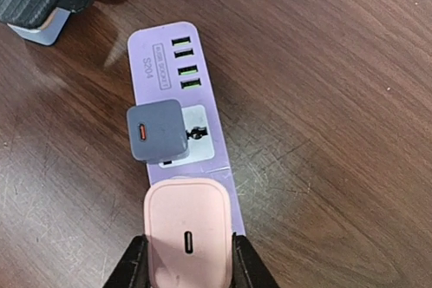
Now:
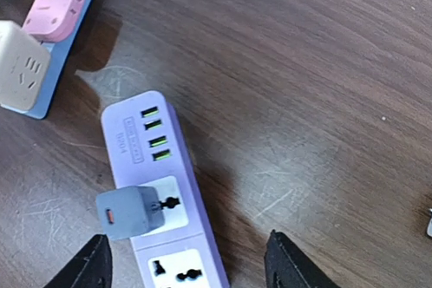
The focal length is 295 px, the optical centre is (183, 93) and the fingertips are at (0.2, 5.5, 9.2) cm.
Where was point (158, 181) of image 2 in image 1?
[185, 110]
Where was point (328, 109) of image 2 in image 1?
[341, 71]
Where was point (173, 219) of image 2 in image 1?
[198, 151]
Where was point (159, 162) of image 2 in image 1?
[187, 91]
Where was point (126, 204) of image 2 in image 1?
[163, 118]
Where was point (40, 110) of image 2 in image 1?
[50, 34]
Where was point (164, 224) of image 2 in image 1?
[188, 155]
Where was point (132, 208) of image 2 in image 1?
[169, 124]
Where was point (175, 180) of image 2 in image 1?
[204, 110]
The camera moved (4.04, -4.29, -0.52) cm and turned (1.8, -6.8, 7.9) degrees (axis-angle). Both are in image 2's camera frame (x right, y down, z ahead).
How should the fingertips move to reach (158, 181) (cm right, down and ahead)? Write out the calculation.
Same point in image 1: (185, 110)
Lens distortion: small
With the camera's turn undone = (185, 110) rotated by (-1.8, 6.8, -7.9) degrees = (223, 117)
Parallax in x = 223 - 158 = 65 px
Pixels from centre = 223 - 183 = 40 px
Depth = (focal length * move right - pixels from centre * move ahead) / parallax = (295 * 4.04 - 40 * (-0.52)) / 65 = (1191.8 - (-20.8)) / 65 = 1212.6 / 65 = 18.7 cm
Right of the camera: about -1.7 cm
Down from the camera: about 5.7 cm
Offset = (right, down, depth) - fingertips = (-1.7, 5.7, 18.7) - (0.2, 5.5, 9.2) = (-1.9, 0.2, 9.5) cm
Between the fingers? no
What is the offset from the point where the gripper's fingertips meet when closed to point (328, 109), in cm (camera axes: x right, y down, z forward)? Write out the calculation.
Same point in image 1: (341, 71)
Lens distortion: too large to triangulate
Depth by eye: about 20.6 cm
Right of the camera: about 11.0 cm
Down from the camera: about 1.2 cm
Offset = (right, down, depth) - fingertips = (11.0, 1.2, 20.6) - (0.2, 5.5, 9.2) = (10.8, -4.3, 11.4) cm
Between the fingers? no
